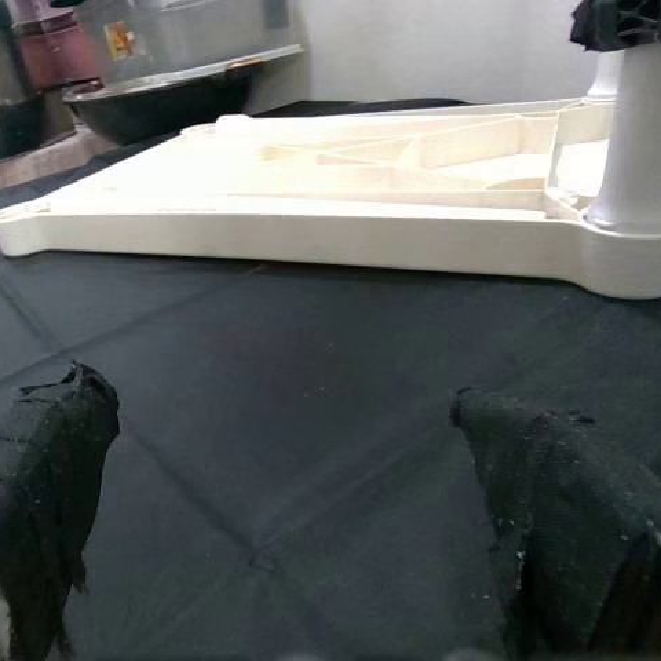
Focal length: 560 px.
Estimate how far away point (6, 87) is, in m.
1.020
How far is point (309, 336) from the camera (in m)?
0.300
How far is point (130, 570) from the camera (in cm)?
18.5
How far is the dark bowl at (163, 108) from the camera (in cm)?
89.2
